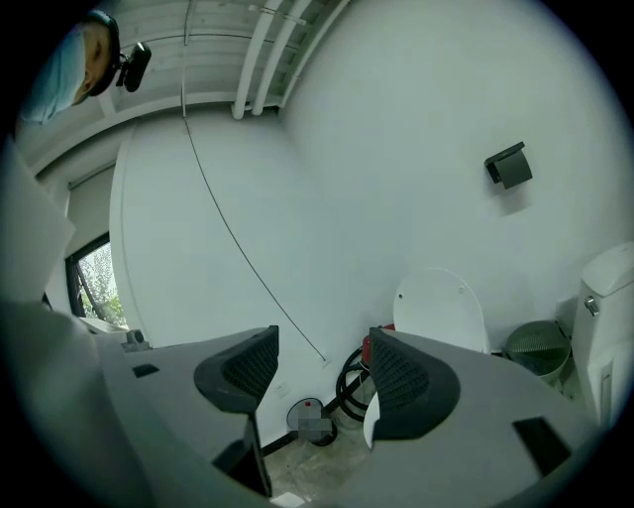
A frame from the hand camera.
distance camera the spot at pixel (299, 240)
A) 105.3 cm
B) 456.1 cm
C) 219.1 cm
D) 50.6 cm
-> A)
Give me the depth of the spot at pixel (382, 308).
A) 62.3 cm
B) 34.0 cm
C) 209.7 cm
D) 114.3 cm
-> D)
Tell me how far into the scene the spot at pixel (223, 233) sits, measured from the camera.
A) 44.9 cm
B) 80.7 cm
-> B)
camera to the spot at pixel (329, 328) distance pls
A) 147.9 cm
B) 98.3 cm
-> B)
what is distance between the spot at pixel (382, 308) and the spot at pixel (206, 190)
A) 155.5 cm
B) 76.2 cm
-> A)
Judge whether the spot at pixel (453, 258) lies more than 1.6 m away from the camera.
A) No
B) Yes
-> A)
